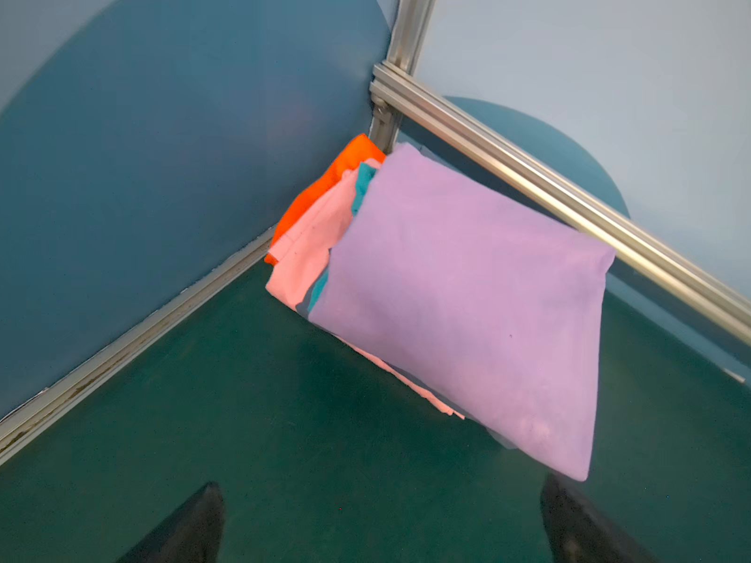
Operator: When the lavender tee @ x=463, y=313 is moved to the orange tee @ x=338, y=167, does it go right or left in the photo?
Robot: left
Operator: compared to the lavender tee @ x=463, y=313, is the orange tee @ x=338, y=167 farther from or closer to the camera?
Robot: farther
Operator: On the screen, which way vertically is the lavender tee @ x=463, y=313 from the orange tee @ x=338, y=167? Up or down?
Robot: down
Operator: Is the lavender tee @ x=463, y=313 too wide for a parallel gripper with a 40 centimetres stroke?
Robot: no
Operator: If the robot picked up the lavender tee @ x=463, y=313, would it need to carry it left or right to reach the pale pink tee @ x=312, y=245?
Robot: left
